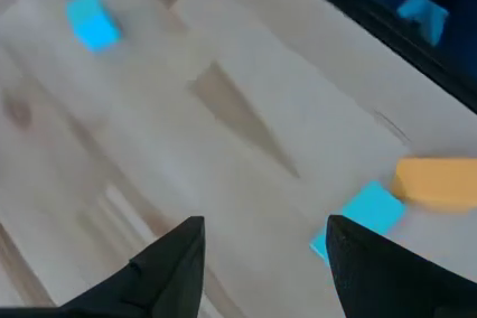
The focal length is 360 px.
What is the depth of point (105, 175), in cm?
29.0
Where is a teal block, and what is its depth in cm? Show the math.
Position in the image: (96, 31)
Opposite edges: (74, 32), (106, 13)
Span in pixels = sqrt((106 - 74)^2 + (32 - 13)^2) = 37 px
Physical span: about 3.1 cm
Depth = focal length * physical span / span in pixels = 360 * 3.1 / 37 = 30.2 cm
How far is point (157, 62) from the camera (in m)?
0.31
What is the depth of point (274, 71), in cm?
29.3
